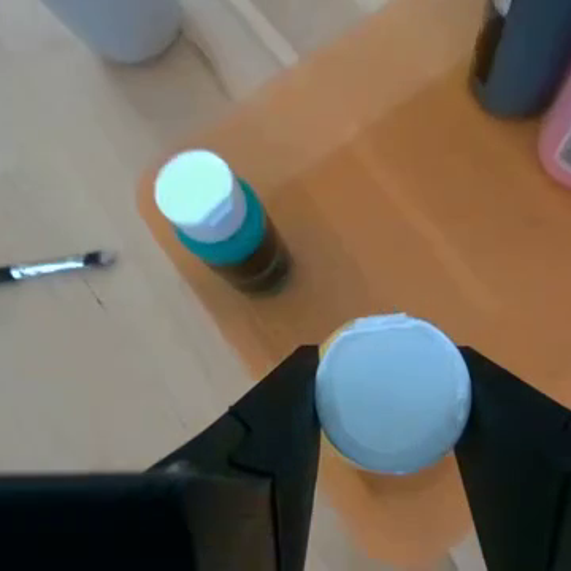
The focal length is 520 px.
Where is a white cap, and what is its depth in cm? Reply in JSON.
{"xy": [394, 373], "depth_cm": 8.7}
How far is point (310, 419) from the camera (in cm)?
8.3
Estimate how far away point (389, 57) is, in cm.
29.2
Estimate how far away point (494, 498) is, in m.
0.08
